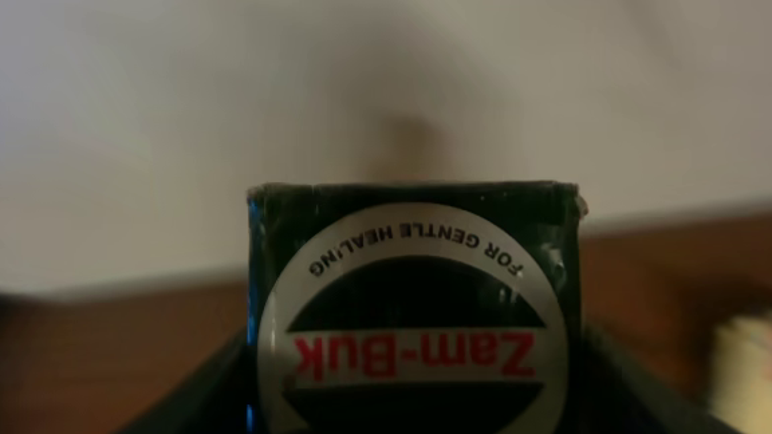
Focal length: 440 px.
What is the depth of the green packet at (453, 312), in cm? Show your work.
Physical size: about 5.9 cm
Opposite edges: (249, 312), (579, 312)
Size in pixels = 579 - 249 = 330 px
Depth = focal length * physical size / size in pixels = 440 * 5.9 / 330 = 7.9 cm
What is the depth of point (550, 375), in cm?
7.4
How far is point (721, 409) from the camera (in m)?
0.262
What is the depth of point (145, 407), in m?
0.242
